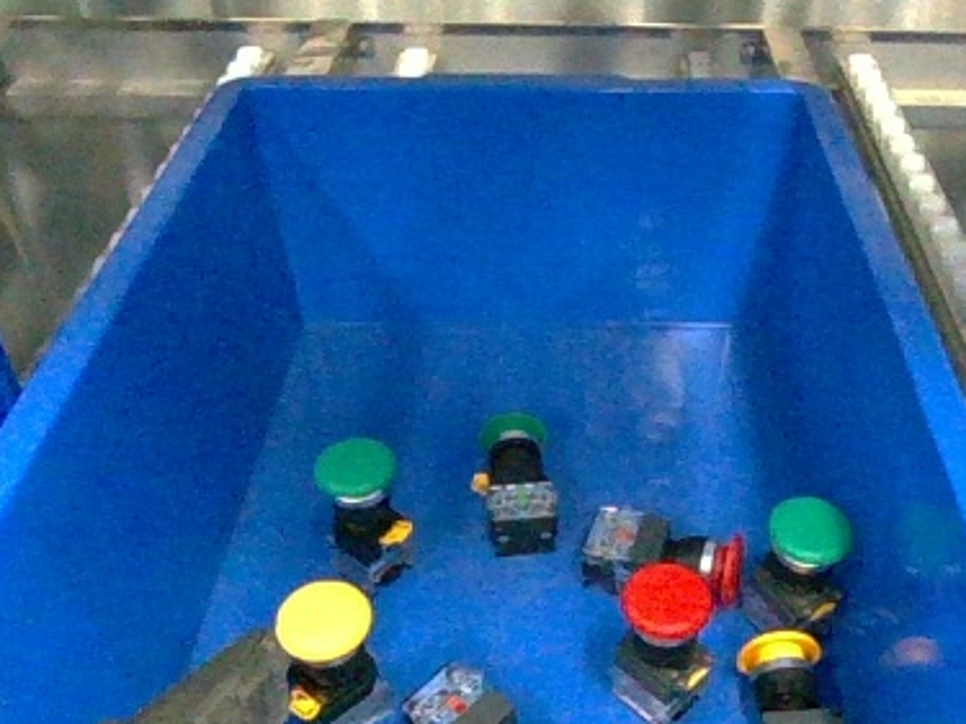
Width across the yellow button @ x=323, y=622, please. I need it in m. 0.039
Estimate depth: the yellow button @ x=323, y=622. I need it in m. 0.424
